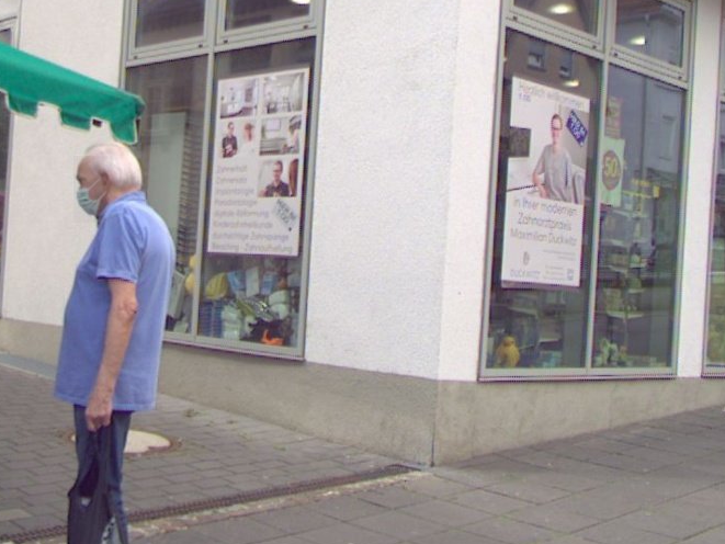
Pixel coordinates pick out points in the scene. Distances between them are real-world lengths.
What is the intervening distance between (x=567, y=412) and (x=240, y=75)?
136 inches

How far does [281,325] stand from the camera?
8257 millimetres

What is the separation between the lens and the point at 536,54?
7.72 metres

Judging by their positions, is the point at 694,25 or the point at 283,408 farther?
the point at 694,25

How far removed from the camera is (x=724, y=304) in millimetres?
11089

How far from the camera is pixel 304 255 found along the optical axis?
7.98 meters

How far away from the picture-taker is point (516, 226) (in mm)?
7687

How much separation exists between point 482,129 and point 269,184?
1.76 m

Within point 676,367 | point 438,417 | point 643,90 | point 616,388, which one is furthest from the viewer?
point 643,90

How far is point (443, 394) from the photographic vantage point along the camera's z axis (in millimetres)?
7141

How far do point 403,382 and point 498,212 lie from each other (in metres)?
1.27

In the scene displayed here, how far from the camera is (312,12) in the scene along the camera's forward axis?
26.4ft

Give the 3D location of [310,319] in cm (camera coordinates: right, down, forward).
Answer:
(-39, 33, 791)

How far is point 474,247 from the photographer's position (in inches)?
289

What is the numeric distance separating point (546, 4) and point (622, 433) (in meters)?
3.01

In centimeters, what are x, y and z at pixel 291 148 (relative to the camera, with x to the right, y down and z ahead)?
(-55, -88, 813)

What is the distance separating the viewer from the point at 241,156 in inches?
334

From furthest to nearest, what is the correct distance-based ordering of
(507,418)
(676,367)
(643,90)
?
1. (643,90)
2. (676,367)
3. (507,418)

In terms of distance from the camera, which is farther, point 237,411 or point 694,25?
point 694,25

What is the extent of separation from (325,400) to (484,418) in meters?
1.10

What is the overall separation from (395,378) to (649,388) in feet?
8.94

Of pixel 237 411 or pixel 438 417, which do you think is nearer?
pixel 438 417

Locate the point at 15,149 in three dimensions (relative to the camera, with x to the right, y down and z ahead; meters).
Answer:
(-3.52, -1.19, 10.65)
